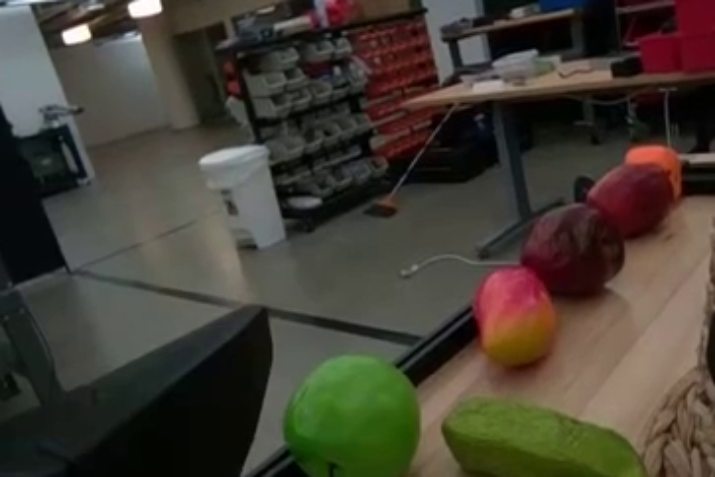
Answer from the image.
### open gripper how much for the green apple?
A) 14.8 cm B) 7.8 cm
B

